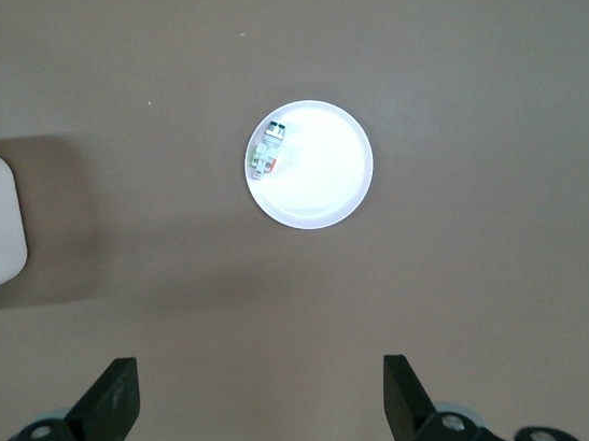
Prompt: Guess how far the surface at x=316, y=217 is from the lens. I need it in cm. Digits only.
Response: 62.1

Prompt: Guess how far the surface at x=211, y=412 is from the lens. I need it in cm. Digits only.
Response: 67.3

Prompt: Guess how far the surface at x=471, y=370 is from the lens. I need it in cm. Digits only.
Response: 66.3

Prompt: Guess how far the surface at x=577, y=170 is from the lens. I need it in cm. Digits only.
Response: 61.9

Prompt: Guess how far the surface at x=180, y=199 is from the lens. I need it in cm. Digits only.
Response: 62.4

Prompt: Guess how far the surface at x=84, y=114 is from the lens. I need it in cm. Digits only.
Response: 60.6

